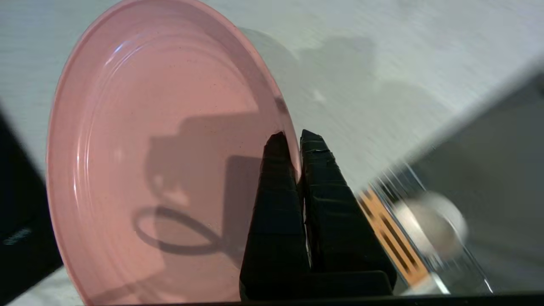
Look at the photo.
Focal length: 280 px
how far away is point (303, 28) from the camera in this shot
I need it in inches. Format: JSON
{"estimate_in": 10.1}

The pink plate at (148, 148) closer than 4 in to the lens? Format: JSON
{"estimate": false}

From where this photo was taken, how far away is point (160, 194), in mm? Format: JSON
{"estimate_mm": 201}

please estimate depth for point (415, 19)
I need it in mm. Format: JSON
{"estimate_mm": 254}

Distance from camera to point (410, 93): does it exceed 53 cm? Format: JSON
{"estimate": false}

